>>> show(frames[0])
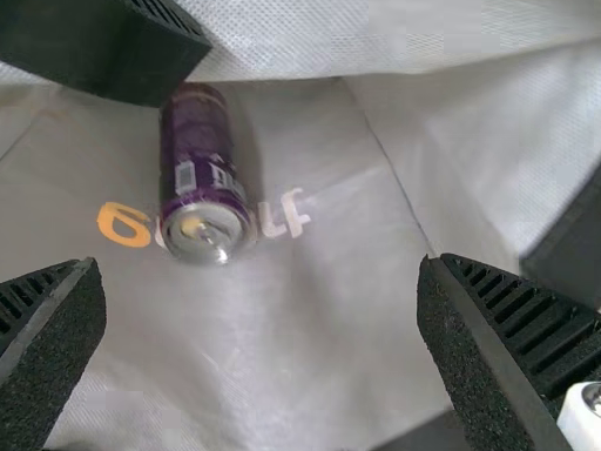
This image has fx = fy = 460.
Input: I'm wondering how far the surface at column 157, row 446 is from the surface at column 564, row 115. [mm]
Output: It's about 190 mm.
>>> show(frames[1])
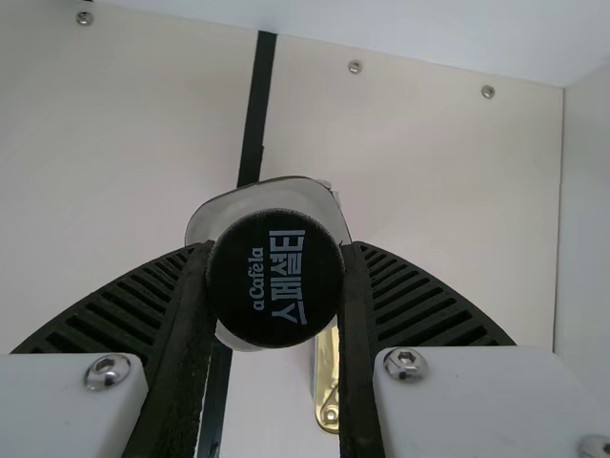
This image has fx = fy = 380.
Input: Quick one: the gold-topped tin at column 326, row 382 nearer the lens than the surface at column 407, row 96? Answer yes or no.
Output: yes
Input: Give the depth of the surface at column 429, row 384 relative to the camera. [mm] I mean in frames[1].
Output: Its depth is about 60 mm.
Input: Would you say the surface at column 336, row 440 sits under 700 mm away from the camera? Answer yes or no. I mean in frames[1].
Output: yes
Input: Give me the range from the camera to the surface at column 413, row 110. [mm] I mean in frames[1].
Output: 367 mm from the camera.
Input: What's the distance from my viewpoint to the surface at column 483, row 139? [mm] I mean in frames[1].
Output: Estimated at 373 mm.
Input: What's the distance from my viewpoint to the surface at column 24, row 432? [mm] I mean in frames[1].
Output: Roughly 53 mm.
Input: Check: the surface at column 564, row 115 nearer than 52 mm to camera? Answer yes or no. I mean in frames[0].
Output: no
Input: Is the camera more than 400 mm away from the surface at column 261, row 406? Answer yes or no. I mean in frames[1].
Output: no
